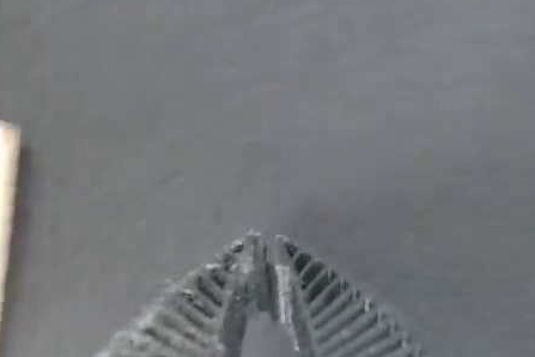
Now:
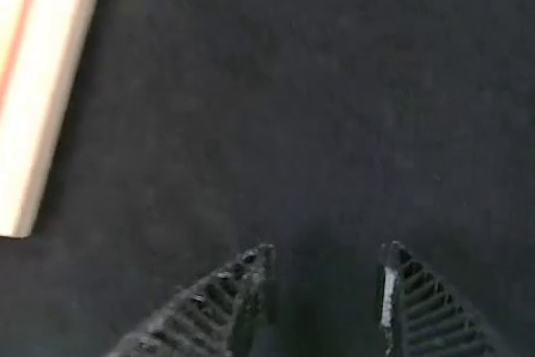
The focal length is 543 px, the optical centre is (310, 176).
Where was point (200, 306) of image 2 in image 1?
on the gripper
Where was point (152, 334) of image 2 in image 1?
on the gripper
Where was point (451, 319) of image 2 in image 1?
on the gripper
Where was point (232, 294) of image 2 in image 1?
on the gripper
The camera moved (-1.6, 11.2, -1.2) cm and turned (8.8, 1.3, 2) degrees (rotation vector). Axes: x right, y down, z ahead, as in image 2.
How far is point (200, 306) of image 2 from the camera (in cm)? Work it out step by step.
Same point in image 1: it moves with the camera, so can't triangulate
Depth by eye ≈ 10.5 cm
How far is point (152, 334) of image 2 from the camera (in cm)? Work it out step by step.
Same point in image 1: it moves with the camera, so can't triangulate
Depth by eye ≈ 9.6 cm
